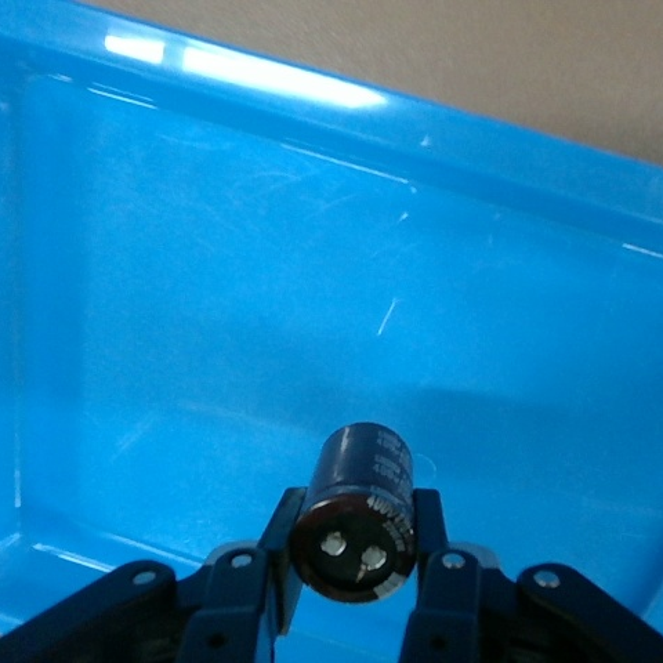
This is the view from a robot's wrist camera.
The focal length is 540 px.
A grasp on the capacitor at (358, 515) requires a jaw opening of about 1.1 in.
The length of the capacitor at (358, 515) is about 2.0 in.
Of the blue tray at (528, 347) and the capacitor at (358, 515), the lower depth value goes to the capacitor.
